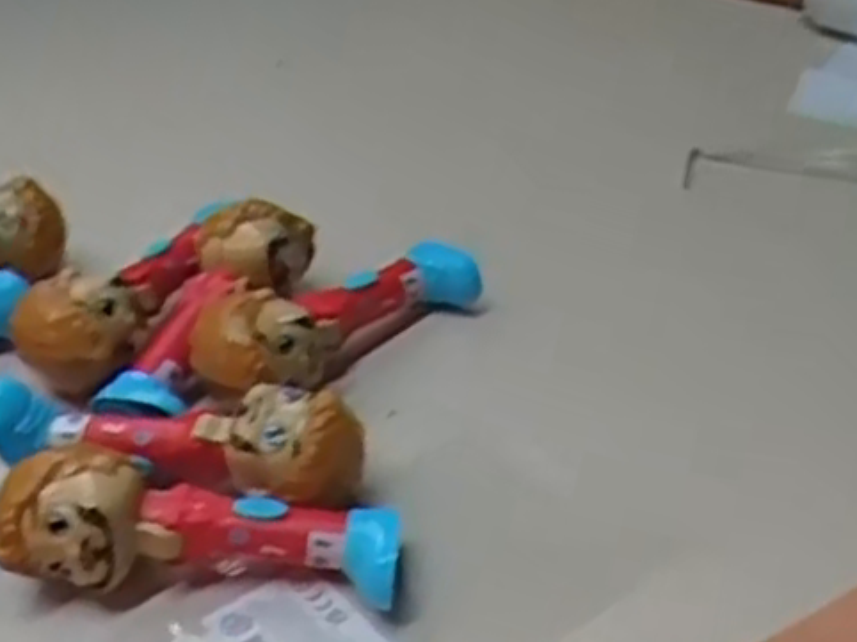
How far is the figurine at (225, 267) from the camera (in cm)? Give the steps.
Edges: (276, 203), (148, 413)
Physical size ≈ 9.4 cm
Size in pixels = √((276 − 148)² + (413 − 203)²) = 246 px
Focal length ≈ 1160 px
Depth = focal length × physical size / size in pixels = 1160 × 9.4 / 246 = 44.3 cm
